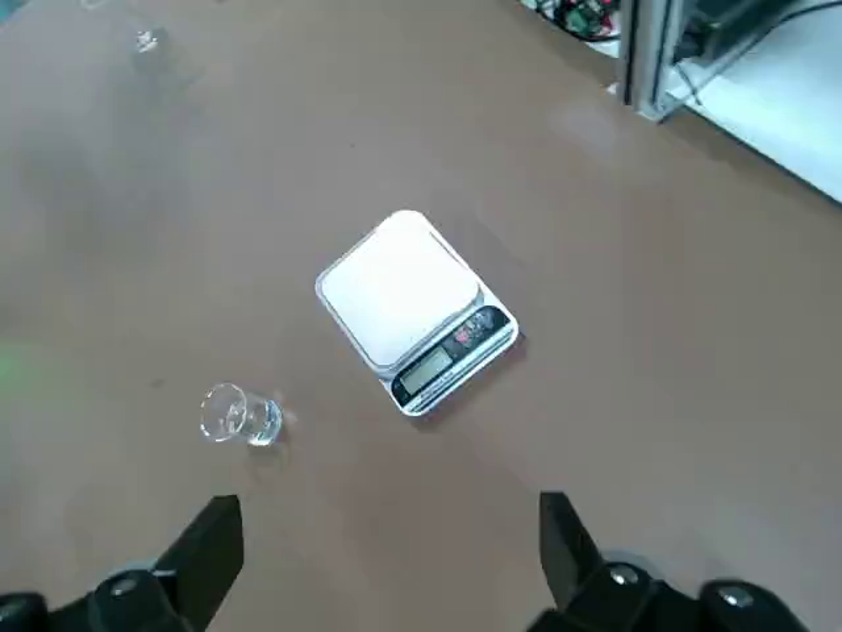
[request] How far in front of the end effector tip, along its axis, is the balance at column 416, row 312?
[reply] ~37.7 cm
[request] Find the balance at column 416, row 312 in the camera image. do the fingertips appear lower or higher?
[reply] lower
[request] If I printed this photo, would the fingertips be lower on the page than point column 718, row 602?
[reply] no
